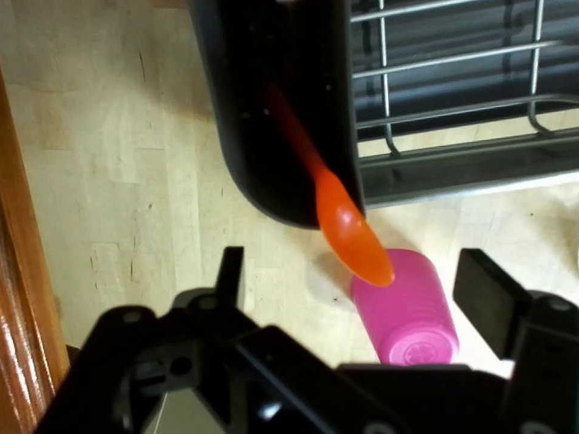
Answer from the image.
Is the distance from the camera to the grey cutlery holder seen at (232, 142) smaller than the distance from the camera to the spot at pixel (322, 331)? Yes
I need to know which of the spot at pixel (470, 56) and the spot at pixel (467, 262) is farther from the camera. spot at pixel (470, 56)
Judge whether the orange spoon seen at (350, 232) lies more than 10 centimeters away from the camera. Yes
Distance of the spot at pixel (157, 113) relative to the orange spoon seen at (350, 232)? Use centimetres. 21.7
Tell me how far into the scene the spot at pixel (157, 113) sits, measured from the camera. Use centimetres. 32.7
